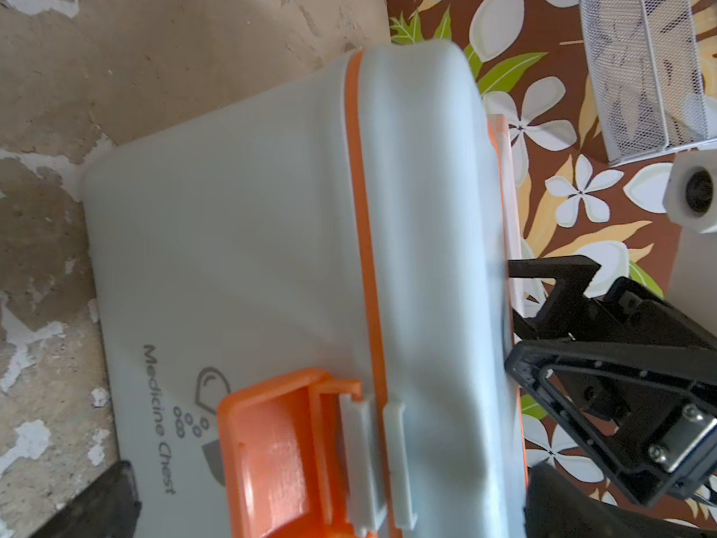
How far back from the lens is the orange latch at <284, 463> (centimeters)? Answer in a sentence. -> From the lens, the orange latch at <284, 463> is about 10.4 centimeters away.
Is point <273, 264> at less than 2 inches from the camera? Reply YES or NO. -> NO.
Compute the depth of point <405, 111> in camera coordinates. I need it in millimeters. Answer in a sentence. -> In camera coordinates, point <405, 111> has a depth of 97 millimeters.
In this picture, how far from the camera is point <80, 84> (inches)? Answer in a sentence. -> The z-distance from the camera to point <80, 84> is 6.3 inches.
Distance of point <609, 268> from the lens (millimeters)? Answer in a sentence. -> Point <609, 268> lies at roughly 619 millimeters from the camera.
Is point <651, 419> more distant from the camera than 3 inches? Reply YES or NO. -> YES.
